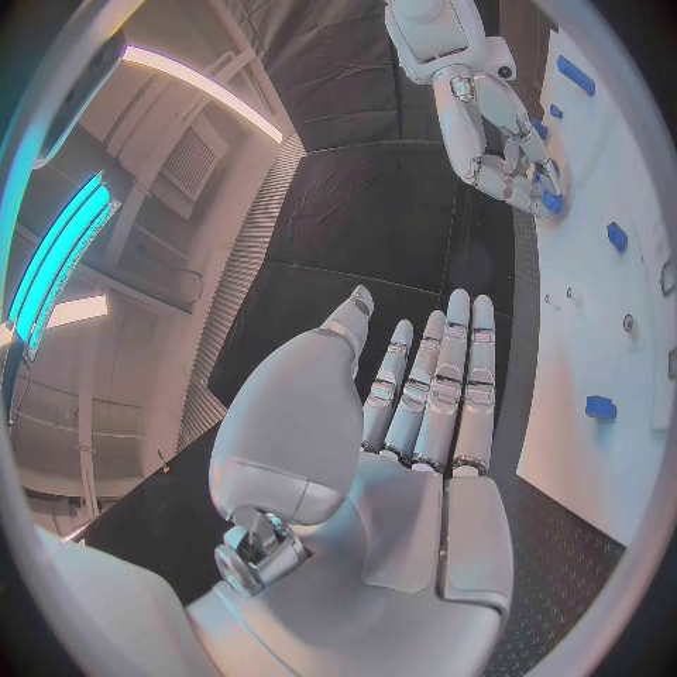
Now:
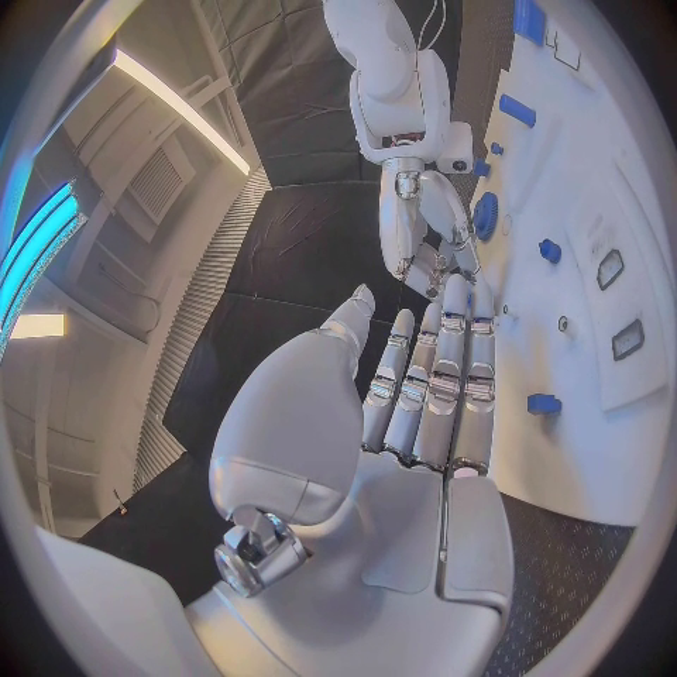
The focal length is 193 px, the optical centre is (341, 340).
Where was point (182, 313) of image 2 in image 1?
[224, 284]
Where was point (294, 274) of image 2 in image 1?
[334, 239]
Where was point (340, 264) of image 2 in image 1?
[382, 228]
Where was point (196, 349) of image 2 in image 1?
[238, 317]
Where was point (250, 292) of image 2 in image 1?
[290, 260]
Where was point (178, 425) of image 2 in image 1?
[221, 389]
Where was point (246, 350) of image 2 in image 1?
[287, 317]
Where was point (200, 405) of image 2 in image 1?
[242, 371]
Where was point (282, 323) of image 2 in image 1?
[323, 290]
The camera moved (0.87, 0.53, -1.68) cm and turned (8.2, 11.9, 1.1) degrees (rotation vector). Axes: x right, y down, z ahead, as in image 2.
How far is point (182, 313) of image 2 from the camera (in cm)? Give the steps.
In image 1: (224, 284)
Lens distortion: too large to triangulate
Estimated depth ≈ 118.0 cm
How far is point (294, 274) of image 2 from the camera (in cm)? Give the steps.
In image 1: (334, 239)
Lens distortion: too large to triangulate
Estimated depth ≈ 89.6 cm
